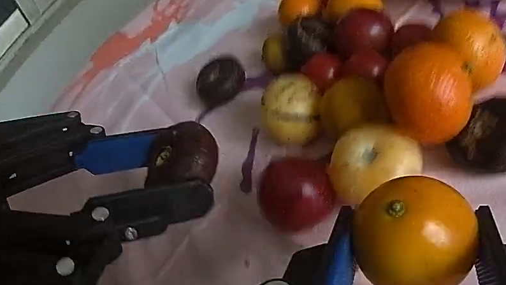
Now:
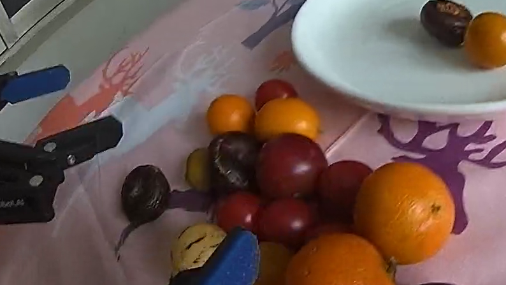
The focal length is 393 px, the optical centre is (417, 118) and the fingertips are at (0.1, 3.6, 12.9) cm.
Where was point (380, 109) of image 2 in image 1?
out of view
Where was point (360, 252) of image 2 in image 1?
[445, 53]
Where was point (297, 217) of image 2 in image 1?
[376, 64]
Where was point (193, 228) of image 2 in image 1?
[281, 80]
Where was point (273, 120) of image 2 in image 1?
[344, 1]
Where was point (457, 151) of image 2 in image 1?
[500, 20]
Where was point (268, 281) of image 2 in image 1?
[360, 102]
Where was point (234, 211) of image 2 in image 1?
[317, 67]
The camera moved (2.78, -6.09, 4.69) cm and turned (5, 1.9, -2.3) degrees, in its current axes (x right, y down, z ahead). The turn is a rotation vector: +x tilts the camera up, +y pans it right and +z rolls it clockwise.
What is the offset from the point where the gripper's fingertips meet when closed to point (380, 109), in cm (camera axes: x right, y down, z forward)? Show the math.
Same point in image 1: out of view, so can't triangulate
Depth ≈ 21.7 cm
Right of the camera = (x - centre x) · depth / focal length = (380 - 417) · 21.7 / 393 = -2.0 cm
Down from the camera = (y - centre y) · depth / focal length = (109 - 118) · 21.7 / 393 = -0.5 cm
From the fingertips = (right, down, depth) - fingertips = (-2.0, -0.5, 21.7) - (0.1, 3.6, 12.9) = (-2.1, -4.1, 8.8) cm
Would the fingertips close on that exact spot? no
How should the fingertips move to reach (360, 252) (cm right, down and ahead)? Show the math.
Same point in image 1: (445, 53)
Lens distortion: small
With the camera's turn undone = (445, 53) rotated by (-5, -1.9, 2.3) degrees = (434, 89)
Parallax in y = 89 - 252 = -163 px
Pixels from centre = 89 - 118 = -29 px
Depth = (focal length · move down - pixels from centre · move ahead) / parallax = (393 · (-6.09) - (-29) · 4.69) / (-163) = (-2393.37 - (-136.01)) / (-163) = -2257.36 / (-163) = 13.8 cm
Right of the camera ≈ -2.1 cm
Down from the camera ≈ 4.9 cm
From the fingertips = (right, down, depth) - fingertips = (-2.1, 4.9, 13.8) - (0.1, 3.6, 12.9) = (-2.2, 1.3, 0.9) cm
Would the fingertips close on that exact spot? maybe
